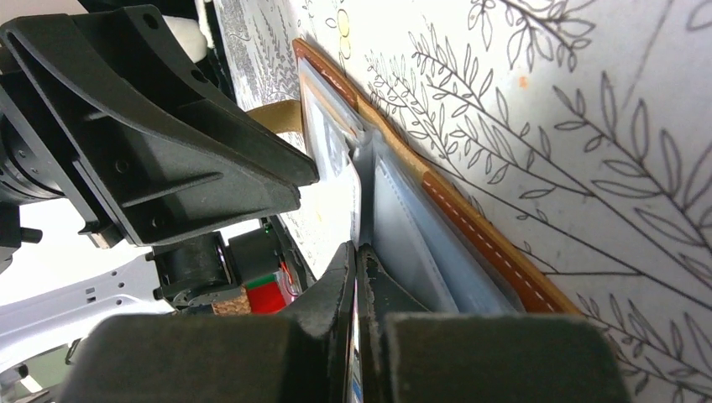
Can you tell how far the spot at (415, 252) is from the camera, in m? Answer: 0.102 m
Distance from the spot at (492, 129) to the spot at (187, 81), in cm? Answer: 15.7 cm
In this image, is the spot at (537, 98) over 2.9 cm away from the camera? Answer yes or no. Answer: yes
